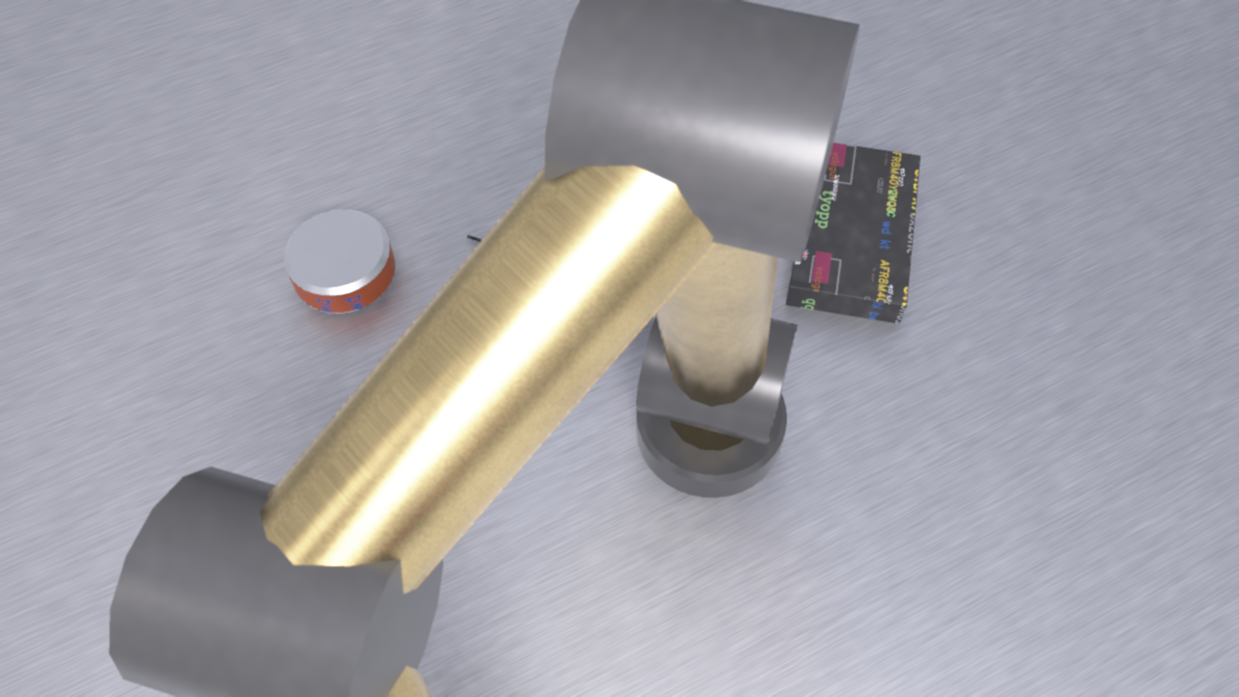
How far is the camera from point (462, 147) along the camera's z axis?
3.318 feet

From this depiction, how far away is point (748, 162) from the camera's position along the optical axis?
1.202 ft

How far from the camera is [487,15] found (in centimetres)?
109.6

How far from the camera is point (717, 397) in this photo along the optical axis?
0.72 m

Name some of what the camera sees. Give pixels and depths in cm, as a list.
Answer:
- box [860, 236]: 92.2 cm

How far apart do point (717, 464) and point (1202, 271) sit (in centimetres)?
45.3

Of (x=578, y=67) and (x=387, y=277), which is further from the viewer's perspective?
(x=387, y=277)

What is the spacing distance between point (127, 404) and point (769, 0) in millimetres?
688

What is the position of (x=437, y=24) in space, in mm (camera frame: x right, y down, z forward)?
(-176, -311, 1091)

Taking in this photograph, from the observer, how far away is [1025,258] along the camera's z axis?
94.3 cm

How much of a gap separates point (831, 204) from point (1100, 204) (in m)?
0.24

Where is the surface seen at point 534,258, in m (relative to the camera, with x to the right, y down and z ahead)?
(-0.029, -0.030, 0.384)

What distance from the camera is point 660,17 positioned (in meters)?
0.38

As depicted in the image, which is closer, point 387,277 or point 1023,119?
point 387,277

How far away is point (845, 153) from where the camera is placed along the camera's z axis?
0.97m

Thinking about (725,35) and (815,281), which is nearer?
(725,35)

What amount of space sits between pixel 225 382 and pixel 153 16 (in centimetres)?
43.1

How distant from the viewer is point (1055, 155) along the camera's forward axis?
100.0 cm
